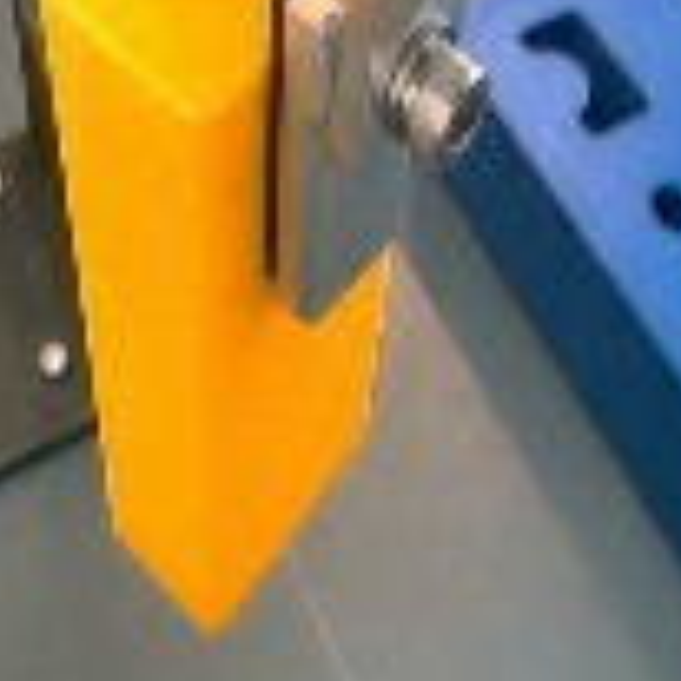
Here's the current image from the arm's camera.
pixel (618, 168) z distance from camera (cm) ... 40.3
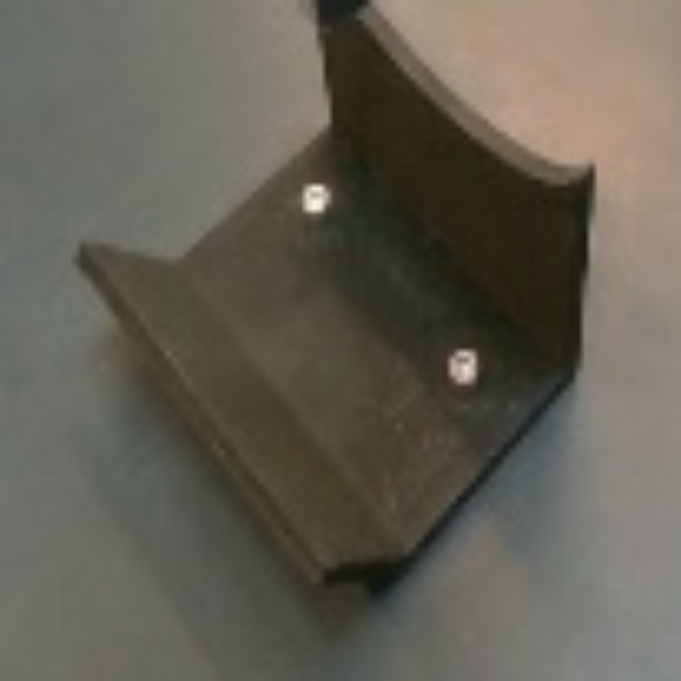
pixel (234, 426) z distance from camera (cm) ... 30.5
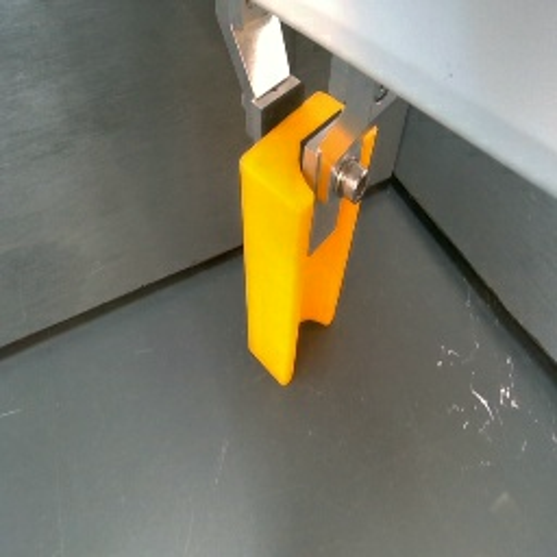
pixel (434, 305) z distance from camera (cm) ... 21.4
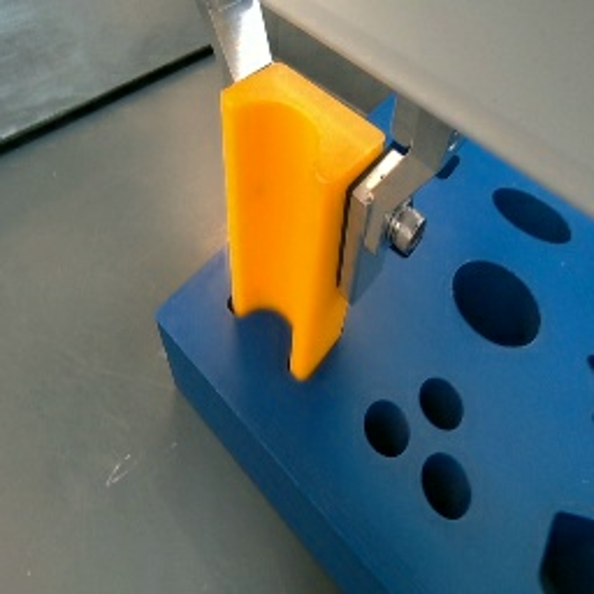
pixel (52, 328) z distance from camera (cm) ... 22.7
